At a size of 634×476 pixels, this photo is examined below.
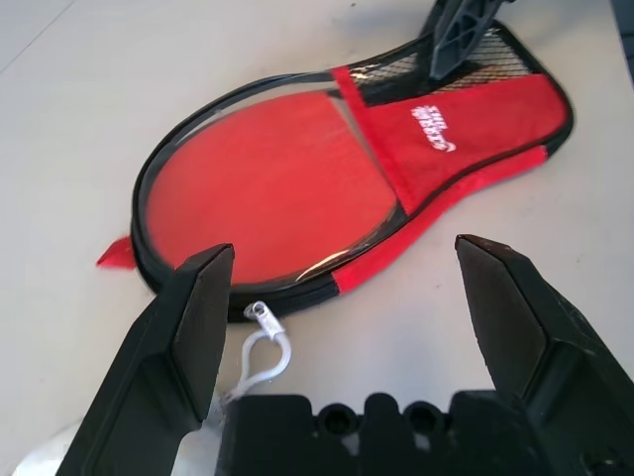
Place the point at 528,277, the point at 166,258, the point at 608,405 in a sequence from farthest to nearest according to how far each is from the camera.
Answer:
the point at 166,258 > the point at 528,277 > the point at 608,405

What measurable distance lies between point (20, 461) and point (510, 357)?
226mm

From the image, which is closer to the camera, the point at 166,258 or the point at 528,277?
the point at 528,277

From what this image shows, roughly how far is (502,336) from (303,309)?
0.135 m

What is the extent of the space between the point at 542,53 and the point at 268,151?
24.4 centimetres

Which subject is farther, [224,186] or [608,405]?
[224,186]

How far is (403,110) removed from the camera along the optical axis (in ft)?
0.890

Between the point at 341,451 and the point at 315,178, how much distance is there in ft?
0.703

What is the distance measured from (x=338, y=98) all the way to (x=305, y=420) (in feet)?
0.903

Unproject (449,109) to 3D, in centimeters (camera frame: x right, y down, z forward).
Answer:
(8.9, -8.8, 26.3)

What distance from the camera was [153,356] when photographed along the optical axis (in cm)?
7.5

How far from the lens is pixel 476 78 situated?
278mm

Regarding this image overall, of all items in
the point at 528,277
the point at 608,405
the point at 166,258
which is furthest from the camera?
the point at 166,258

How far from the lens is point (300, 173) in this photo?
263 millimetres

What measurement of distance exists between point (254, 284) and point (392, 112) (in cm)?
15.4

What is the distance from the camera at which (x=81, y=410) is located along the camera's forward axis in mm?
196

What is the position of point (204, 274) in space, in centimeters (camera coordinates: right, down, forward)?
(-2.9, 0.9, 10.0)

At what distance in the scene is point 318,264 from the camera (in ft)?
0.730

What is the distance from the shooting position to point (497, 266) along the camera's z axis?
0.096 metres

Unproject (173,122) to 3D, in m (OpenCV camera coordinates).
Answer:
(-0.120, -0.099, 0.327)

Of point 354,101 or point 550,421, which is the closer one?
point 550,421

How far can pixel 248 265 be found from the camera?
0.750 ft

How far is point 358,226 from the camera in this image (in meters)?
0.234
